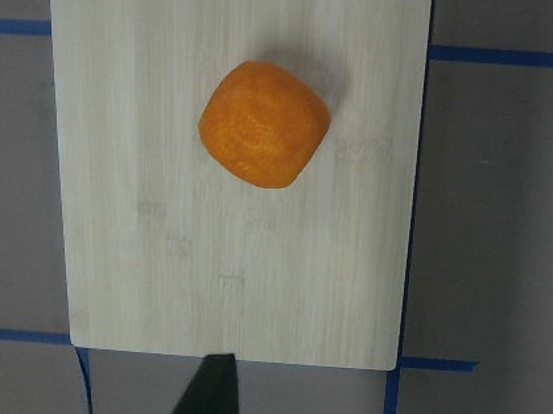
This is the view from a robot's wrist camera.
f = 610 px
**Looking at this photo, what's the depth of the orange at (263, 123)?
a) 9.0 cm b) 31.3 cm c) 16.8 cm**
b

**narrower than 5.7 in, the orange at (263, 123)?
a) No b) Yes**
b

